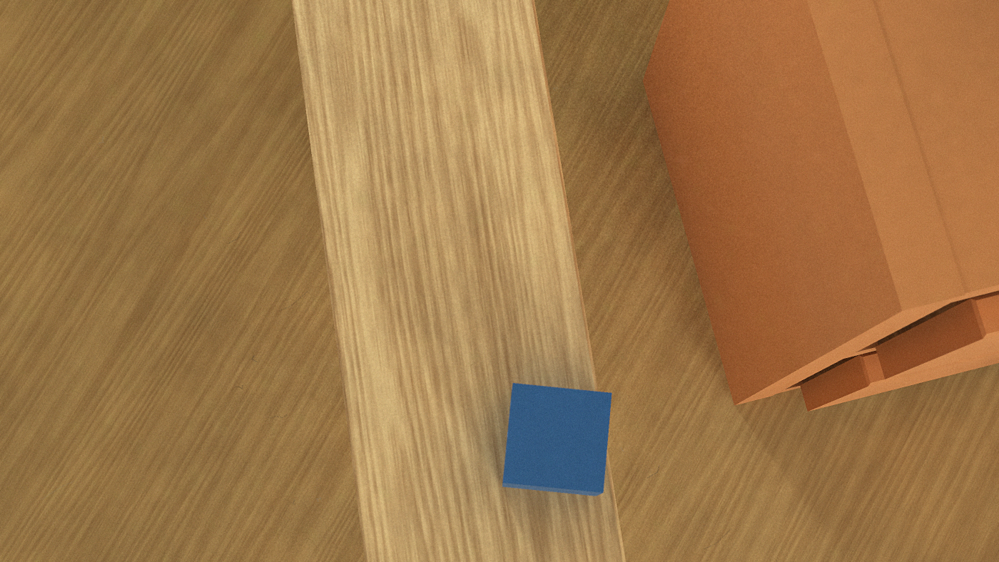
Checking the cube @ column 557, row 439 against the spot at column 297, row 100, the farther from the camera turns out to be the spot at column 297, row 100.
The depth of the spot at column 767, row 403 is six hundred fifty-two millimetres.
A straight line from the spot at column 807, row 406 to the cube @ column 557, row 439 would be two hundred thirty-eight millimetres long.
The Euclidean distance from the spot at column 537, row 53 to the spot at column 297, row 100 measures two hundred twenty-eight millimetres.
From the lens, the spot at column 907, row 327 is about four hundred seventy-six millimetres away.
Going straight from the spot at column 829, row 391 to the spot at column 599, row 215 covers one hundred forty-two millimetres.
